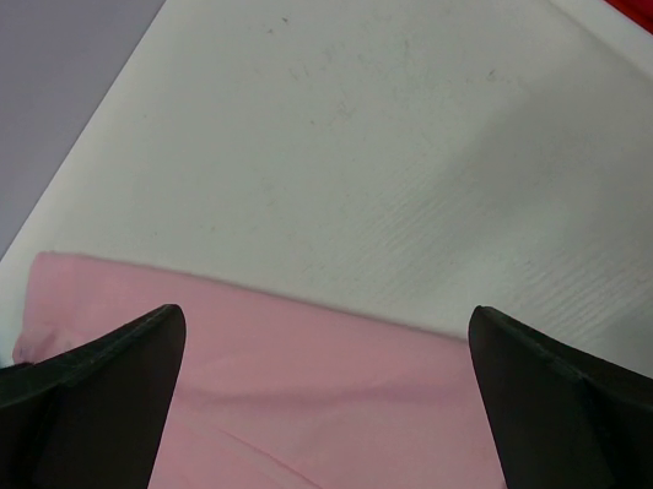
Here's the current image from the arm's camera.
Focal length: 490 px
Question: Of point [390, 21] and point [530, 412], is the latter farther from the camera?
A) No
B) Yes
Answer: A) No

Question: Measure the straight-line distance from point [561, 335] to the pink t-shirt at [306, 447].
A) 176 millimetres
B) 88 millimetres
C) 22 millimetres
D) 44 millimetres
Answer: A) 176 millimetres

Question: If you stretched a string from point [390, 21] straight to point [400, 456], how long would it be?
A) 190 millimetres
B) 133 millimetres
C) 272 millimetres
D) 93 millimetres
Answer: C) 272 millimetres

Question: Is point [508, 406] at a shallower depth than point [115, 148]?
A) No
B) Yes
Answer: B) Yes

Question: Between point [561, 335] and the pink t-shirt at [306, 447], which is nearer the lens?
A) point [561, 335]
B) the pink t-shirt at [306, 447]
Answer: A) point [561, 335]

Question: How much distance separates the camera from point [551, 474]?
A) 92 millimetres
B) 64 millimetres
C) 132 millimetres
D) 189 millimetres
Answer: A) 92 millimetres

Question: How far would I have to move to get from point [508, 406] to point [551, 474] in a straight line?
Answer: 23 millimetres

